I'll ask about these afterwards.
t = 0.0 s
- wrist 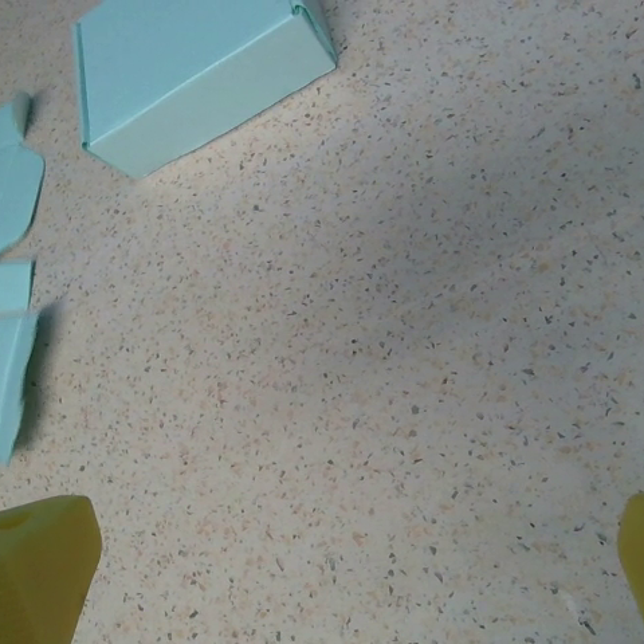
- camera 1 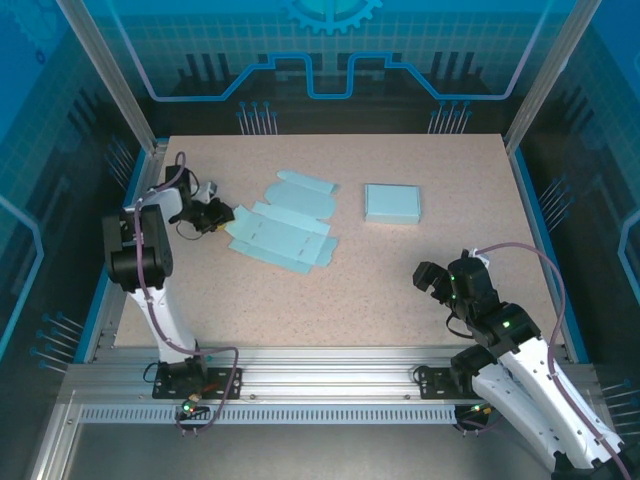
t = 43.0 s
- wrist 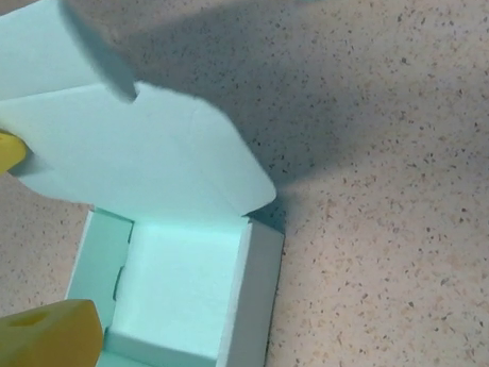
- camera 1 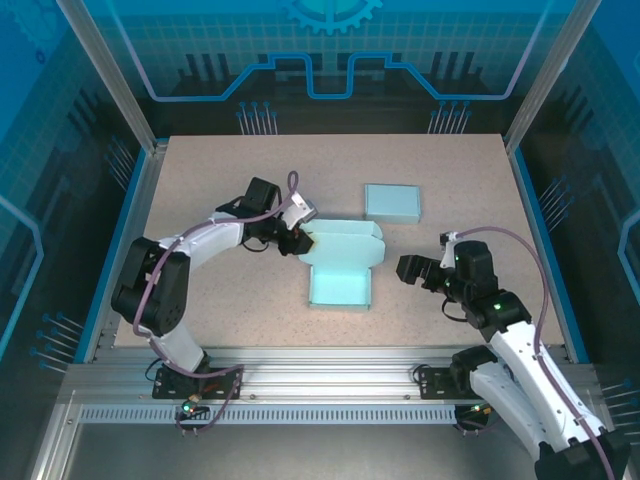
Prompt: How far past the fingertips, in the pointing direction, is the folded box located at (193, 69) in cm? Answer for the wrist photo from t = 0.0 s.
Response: 24.0

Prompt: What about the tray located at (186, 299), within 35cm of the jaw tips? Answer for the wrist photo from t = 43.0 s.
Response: Yes

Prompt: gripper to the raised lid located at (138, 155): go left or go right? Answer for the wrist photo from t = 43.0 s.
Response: left

